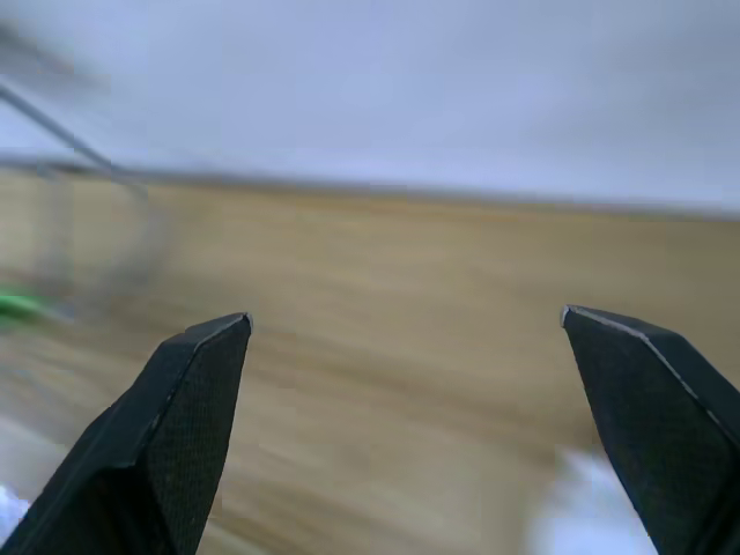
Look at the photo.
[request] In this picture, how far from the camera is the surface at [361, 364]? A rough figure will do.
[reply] It's roughly 14 in from the lens.
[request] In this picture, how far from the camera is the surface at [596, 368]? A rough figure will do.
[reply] It's roughly 4 in from the lens.
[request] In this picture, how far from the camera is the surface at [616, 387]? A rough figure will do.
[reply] It's roughly 3 in from the lens.
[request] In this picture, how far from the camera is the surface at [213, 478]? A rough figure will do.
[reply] It's roughly 3 in from the lens.
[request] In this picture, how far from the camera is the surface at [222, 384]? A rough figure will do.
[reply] It's roughly 3 in from the lens.
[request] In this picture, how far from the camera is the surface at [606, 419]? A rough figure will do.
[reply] It's roughly 3 in from the lens.
